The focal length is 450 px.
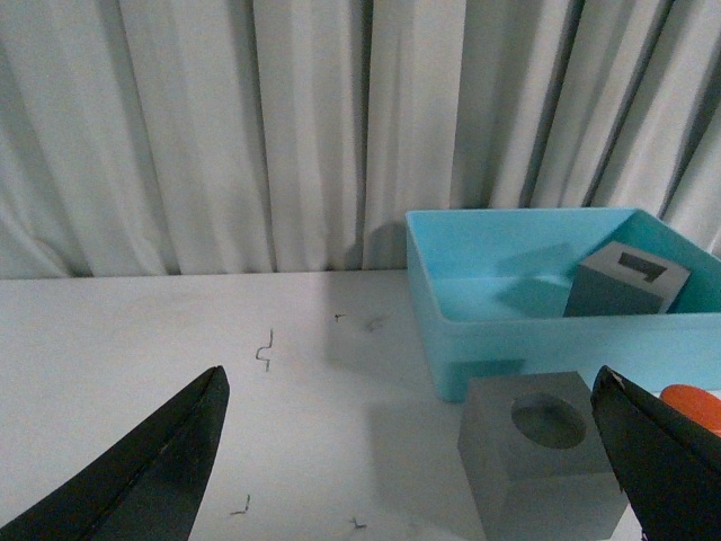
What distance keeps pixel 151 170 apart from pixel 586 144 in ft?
1.746

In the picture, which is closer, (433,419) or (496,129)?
(433,419)

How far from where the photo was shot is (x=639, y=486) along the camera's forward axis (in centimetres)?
8.6

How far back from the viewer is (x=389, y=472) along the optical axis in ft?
1.204

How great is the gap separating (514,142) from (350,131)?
0.661 ft

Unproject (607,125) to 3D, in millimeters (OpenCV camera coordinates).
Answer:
(300, -184, 542)

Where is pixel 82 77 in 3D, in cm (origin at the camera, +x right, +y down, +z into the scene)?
(-28.6, -20.6, 45.9)

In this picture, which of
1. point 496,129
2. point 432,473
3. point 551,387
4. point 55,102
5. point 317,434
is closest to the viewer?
point 551,387

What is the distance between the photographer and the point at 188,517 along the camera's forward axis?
0.275 feet

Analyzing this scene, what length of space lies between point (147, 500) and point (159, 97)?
501 mm

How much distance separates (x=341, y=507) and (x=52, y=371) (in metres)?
0.344

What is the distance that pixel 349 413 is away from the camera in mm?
420

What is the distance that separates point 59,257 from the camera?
1.999ft

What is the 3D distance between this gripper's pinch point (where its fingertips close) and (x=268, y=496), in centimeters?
30.0

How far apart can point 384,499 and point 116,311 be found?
406 millimetres

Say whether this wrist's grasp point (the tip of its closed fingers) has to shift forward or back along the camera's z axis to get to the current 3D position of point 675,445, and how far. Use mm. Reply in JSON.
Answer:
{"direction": "back", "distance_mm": 25}

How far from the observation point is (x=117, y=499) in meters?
0.063

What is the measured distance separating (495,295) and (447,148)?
0.648ft

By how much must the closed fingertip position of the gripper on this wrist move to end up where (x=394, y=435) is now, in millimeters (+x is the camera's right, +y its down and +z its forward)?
(22, 119, 297)

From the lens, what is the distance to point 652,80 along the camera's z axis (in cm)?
51.4

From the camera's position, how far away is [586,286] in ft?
1.609

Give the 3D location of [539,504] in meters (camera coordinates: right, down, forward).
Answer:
(0.113, 0.143, 0.281)

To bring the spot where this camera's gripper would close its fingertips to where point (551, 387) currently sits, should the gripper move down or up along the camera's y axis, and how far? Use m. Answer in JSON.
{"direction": "down", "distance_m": 0.061}

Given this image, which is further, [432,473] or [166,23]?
[166,23]

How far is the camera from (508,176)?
57.5 cm

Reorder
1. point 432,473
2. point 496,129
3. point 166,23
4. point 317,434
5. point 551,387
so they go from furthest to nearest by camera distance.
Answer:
point 496,129, point 166,23, point 317,434, point 432,473, point 551,387

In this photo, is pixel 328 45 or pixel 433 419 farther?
pixel 328 45
